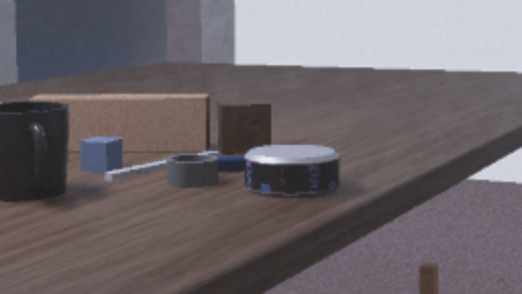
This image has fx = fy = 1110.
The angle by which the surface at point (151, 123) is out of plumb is 0°.
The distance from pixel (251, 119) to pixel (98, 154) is 18 centimeters.
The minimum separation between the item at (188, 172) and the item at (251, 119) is 14 centimeters.
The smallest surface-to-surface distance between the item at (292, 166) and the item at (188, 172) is 3 centimeters.
